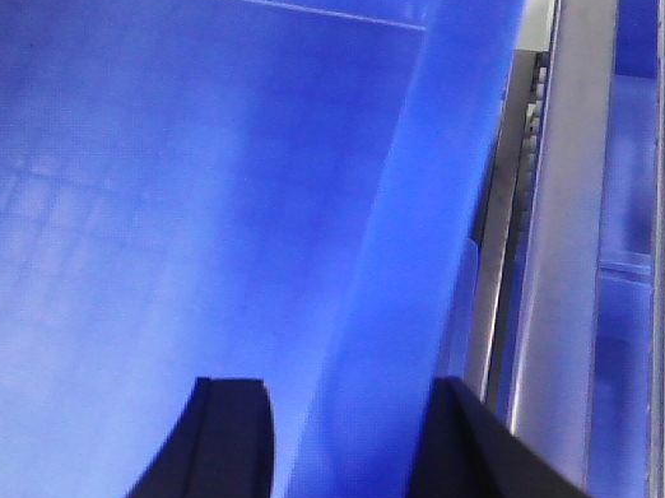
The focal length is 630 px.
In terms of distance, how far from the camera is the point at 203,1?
31.0cm

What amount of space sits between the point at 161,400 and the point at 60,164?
0.392 ft

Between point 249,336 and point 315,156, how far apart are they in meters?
0.085

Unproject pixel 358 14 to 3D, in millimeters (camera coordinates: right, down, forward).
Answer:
(12, -111, 300)

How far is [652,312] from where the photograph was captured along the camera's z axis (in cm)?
33.6

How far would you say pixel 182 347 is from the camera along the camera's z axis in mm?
256

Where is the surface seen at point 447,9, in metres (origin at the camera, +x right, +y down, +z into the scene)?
(0.027, -0.057, 0.150)

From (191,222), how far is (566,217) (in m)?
0.183

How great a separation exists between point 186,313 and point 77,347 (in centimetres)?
4.7

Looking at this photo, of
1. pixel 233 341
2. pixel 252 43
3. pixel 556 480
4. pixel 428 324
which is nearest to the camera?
pixel 556 480

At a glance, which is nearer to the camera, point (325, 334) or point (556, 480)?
point (556, 480)

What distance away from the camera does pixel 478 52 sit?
14.2 cm

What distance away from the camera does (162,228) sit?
0.896 ft

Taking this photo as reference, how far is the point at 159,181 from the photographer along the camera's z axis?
0.280m

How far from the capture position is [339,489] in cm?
9.0

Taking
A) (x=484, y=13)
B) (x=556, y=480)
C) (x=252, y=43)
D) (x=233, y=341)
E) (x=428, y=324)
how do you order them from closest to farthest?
1. (x=556, y=480)
2. (x=428, y=324)
3. (x=484, y=13)
4. (x=233, y=341)
5. (x=252, y=43)

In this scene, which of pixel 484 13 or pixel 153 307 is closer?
pixel 484 13

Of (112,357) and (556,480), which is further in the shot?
(112,357)

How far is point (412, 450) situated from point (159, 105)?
24.1 centimetres

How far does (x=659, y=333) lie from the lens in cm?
34.0

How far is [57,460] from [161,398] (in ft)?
0.151

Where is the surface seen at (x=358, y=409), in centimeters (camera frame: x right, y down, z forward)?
(0.4, 2.4, 9.6)

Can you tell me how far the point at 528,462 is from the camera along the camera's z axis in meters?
0.085
